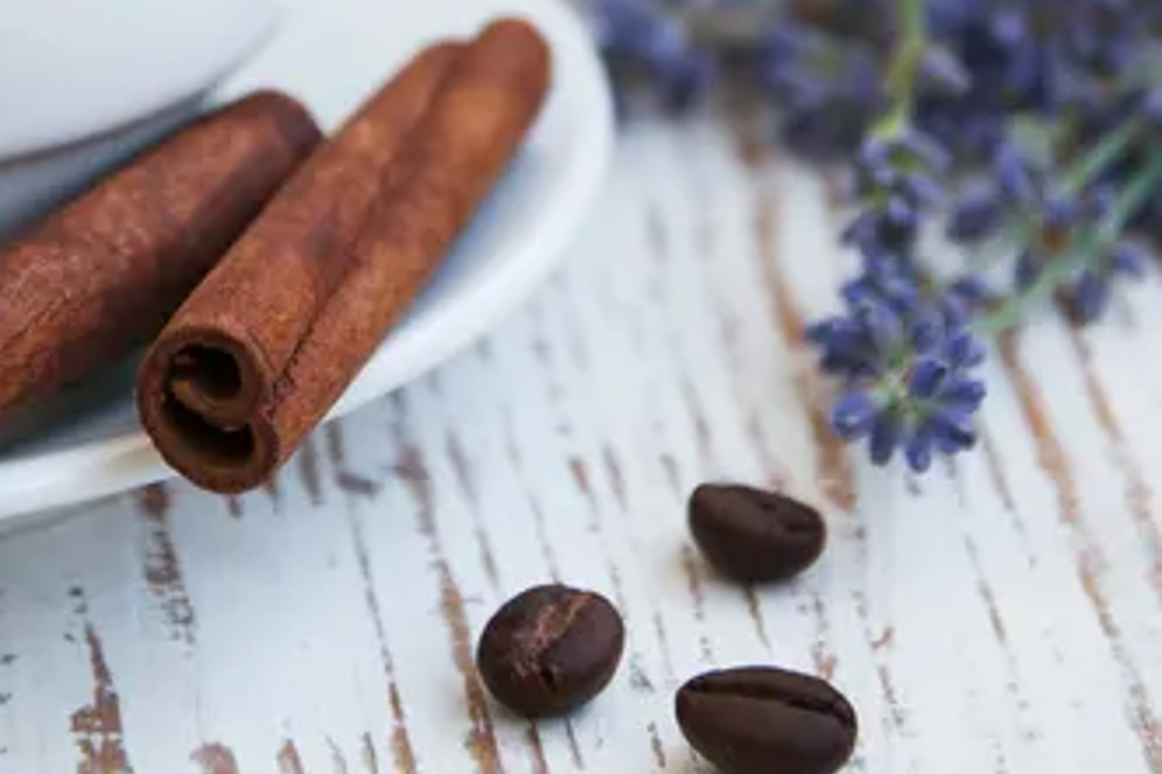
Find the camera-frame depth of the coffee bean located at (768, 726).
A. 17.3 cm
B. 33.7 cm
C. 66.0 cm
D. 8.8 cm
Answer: B.
